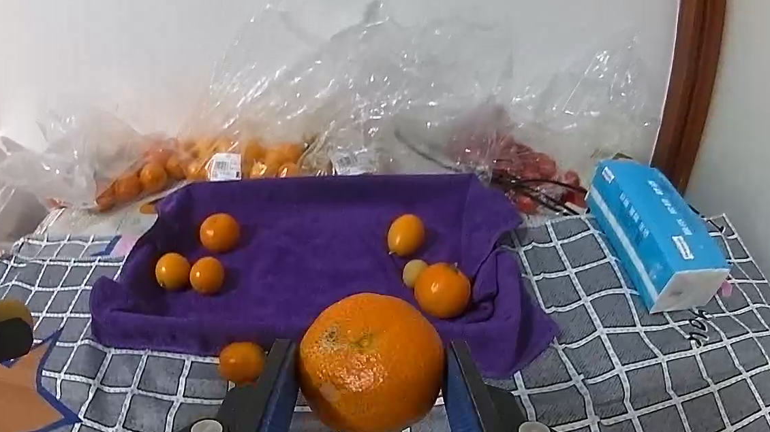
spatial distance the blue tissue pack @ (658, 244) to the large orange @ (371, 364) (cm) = 31.0
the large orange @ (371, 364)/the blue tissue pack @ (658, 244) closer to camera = large orange
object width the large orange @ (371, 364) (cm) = 3.9
